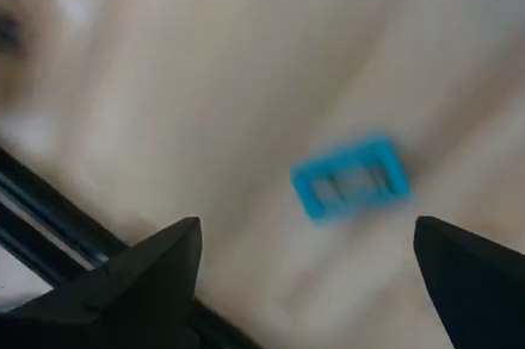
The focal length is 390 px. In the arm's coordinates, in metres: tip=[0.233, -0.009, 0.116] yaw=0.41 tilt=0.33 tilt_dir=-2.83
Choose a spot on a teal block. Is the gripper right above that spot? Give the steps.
Teal block: pixel (350, 178)
Going straight down, the gripper lands at: (363, 128)
Offset right in the image ≈ -0.004 m
Offset up in the image ≈ -0.028 m
Image right, in the arm's axes = (cos(yaw), sin(yaw)) = (cos(0.41), sin(0.41)) = (0.917, 0.399)
Image up, in the arm's axes = (-sin(yaw), cos(yaw)) = (-0.399, 0.917)
Move = offset right × image right + offset up × image up = -0.004 × (0.917, 0.399) + (-0.028) × (-0.399, 0.917) = (0.008, -0.027) m
Target = tip + move = (0.233, -0.009) + (0.008, -0.027) = (0.241, -0.036) m
Distance to move = √(0.008² + (-0.027)²) = 0.028 m
Lined up (within 0.02 m)? 0.028 ≥ 0.02, so no
